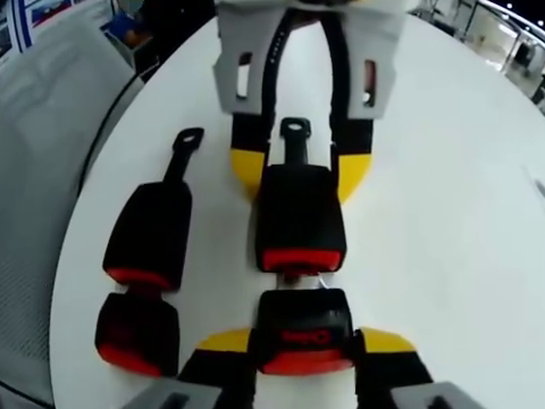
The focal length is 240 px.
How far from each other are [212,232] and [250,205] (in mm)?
34

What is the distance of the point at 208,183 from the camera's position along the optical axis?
19.0 cm

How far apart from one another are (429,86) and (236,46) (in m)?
0.369

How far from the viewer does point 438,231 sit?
0.159m

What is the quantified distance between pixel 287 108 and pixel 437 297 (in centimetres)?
22.8

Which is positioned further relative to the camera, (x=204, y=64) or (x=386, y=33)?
(x=204, y=64)

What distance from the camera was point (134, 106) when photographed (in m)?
0.278

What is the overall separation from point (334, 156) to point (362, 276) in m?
0.079

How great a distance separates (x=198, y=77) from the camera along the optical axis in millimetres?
306

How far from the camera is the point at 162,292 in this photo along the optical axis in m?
0.139

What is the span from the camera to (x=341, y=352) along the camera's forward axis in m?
0.096

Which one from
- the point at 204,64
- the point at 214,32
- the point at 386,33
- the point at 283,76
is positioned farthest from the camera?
the point at 214,32

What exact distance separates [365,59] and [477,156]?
0.233 m

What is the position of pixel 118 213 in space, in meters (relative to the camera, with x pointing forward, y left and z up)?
(0.179, 0.134, -0.004)

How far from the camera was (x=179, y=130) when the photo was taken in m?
0.234

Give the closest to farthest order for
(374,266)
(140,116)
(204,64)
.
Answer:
(374,266) → (140,116) → (204,64)

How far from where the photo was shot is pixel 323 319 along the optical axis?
0.350 feet

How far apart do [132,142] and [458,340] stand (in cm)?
35.0

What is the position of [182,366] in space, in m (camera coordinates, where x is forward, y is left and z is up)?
(0.114, 0.058, -0.095)

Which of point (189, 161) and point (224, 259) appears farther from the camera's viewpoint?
point (189, 161)

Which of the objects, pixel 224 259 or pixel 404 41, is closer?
pixel 224 259

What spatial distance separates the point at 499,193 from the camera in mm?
181

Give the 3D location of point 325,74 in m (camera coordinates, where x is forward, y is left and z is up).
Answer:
(0.300, -0.070, 0.186)
